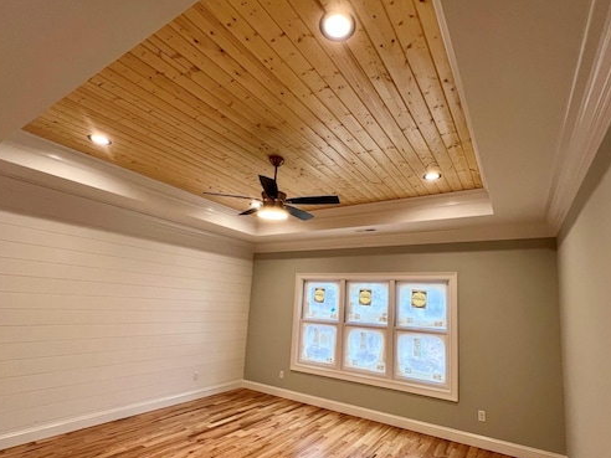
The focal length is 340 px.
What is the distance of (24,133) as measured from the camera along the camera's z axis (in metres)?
2.97

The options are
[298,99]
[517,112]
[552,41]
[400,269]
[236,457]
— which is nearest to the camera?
[552,41]

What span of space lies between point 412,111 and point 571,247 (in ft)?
5.59

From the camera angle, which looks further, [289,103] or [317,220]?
[317,220]

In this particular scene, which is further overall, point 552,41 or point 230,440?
point 230,440

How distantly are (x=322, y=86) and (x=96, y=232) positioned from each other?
10.5ft

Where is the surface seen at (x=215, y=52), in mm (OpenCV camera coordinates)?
(-477, -936, 1930)

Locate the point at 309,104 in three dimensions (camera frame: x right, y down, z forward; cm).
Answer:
(4, -80, 228)

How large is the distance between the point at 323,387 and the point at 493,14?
460 centimetres

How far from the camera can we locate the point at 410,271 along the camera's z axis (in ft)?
14.2

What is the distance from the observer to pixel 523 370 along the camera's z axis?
3.34 meters

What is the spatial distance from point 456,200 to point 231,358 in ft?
13.6

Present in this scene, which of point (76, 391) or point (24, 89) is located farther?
point (76, 391)

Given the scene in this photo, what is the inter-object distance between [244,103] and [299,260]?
3.40 m

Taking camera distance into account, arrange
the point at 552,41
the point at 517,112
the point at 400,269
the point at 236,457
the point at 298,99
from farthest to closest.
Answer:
the point at 400,269 > the point at 236,457 > the point at 298,99 > the point at 517,112 > the point at 552,41

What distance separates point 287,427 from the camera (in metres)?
3.81

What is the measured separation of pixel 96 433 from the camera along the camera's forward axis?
3470 millimetres

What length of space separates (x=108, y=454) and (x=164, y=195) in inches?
105

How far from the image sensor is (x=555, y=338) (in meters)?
3.25

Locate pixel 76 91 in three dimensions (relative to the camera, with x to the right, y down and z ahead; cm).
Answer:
(-148, -88, 236)

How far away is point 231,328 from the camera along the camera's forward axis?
5470 millimetres

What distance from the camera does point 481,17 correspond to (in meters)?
1.26

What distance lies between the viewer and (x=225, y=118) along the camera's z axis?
2526 mm
